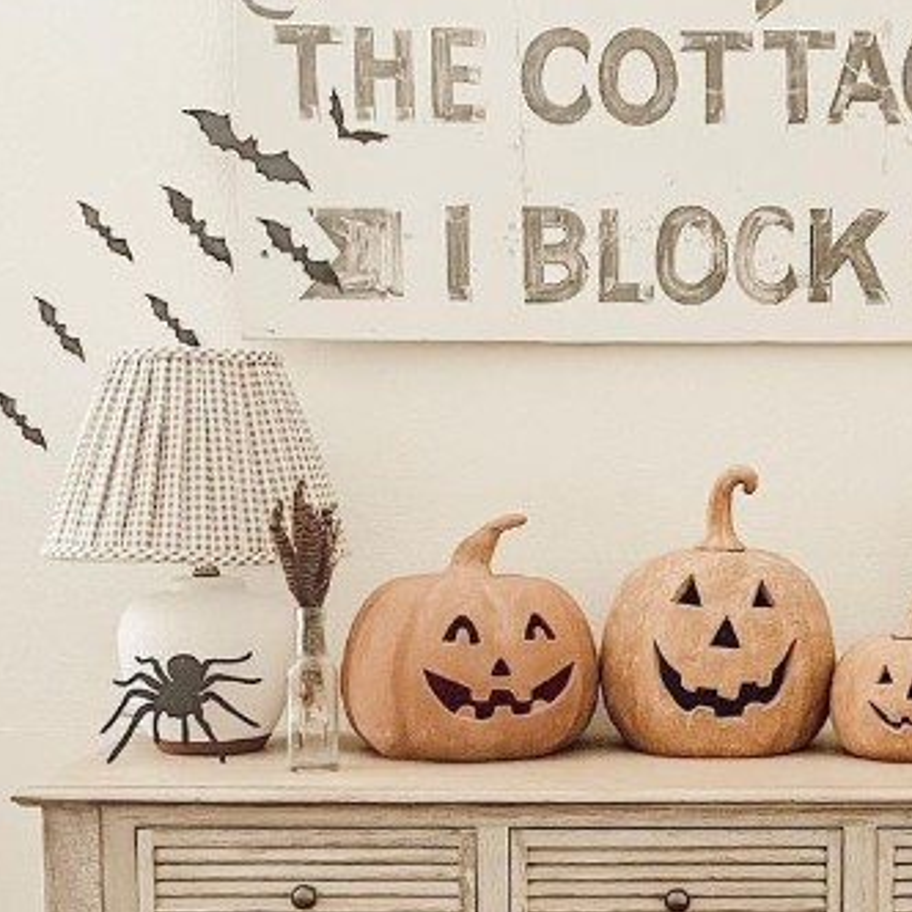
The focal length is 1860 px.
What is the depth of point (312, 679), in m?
2.053
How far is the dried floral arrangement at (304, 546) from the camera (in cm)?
205.1
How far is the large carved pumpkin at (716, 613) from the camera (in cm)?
211.9
